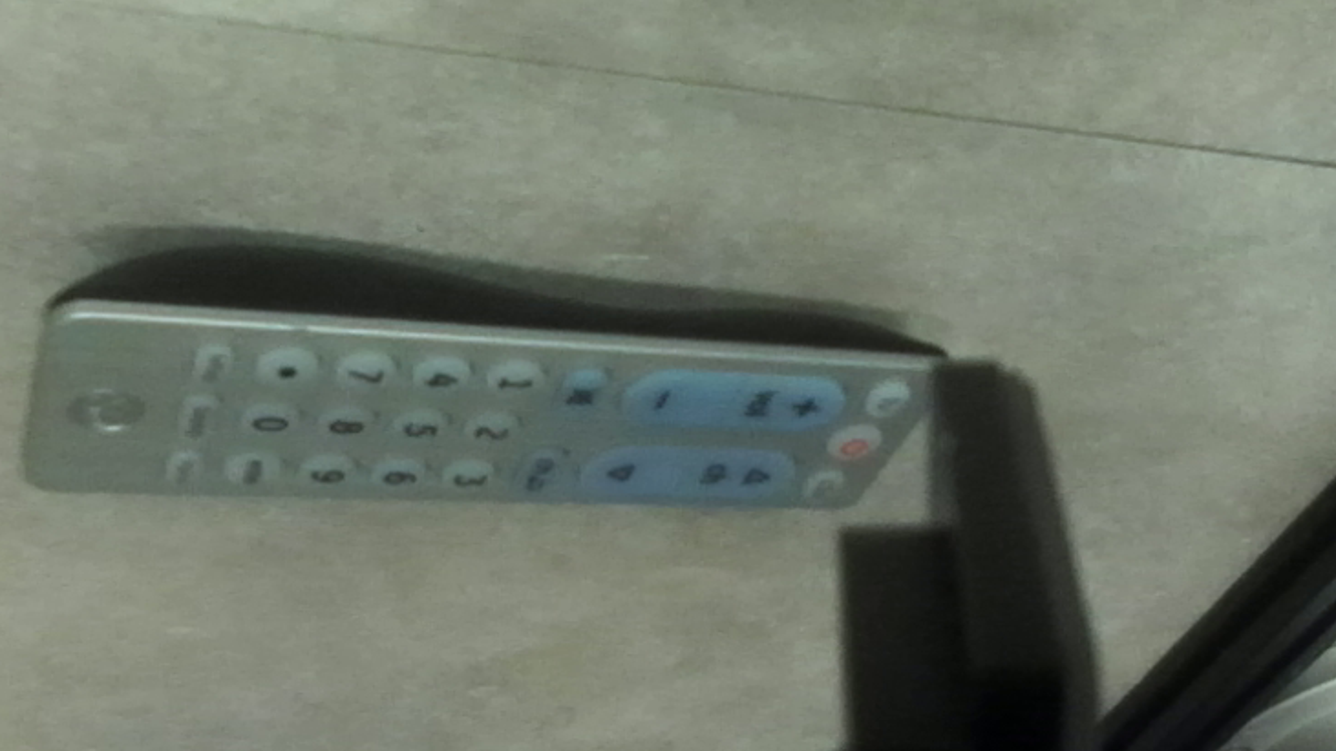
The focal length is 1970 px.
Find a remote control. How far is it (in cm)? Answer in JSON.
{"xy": [260, 370], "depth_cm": 30.3}
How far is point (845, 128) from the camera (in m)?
0.319
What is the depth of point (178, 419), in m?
0.307
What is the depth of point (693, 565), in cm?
42.8
